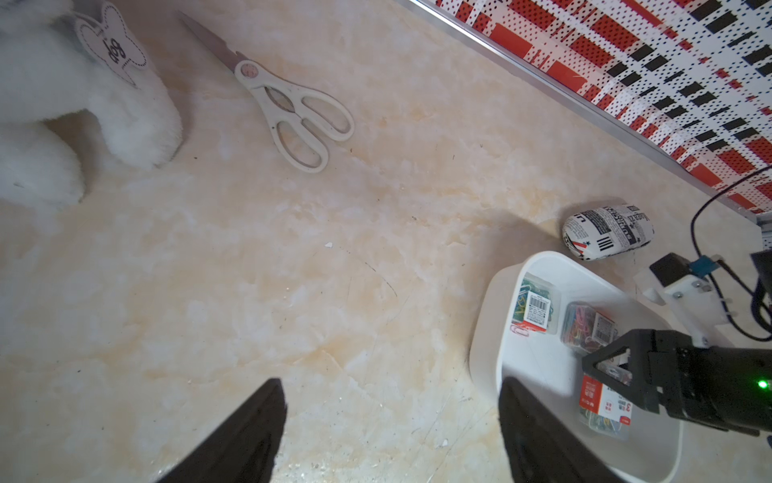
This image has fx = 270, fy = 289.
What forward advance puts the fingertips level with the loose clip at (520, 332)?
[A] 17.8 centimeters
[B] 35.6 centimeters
A

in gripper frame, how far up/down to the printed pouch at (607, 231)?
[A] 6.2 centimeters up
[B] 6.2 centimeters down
B

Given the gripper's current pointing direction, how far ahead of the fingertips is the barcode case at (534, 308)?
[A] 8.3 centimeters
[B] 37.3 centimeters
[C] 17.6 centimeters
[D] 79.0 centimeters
C

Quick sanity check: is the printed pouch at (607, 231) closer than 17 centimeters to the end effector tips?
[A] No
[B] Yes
A

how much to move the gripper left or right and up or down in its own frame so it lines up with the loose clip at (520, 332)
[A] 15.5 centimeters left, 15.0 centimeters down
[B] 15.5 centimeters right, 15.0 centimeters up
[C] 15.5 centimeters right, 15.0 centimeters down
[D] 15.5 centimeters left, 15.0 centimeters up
C

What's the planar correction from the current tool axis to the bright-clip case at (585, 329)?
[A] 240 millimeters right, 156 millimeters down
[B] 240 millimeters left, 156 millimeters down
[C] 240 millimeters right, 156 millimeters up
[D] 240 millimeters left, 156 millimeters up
A

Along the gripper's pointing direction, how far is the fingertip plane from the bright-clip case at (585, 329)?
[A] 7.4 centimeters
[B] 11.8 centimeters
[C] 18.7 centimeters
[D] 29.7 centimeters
C

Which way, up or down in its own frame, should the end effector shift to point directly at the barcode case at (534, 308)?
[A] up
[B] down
B

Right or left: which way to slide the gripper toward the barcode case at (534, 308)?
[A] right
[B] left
A

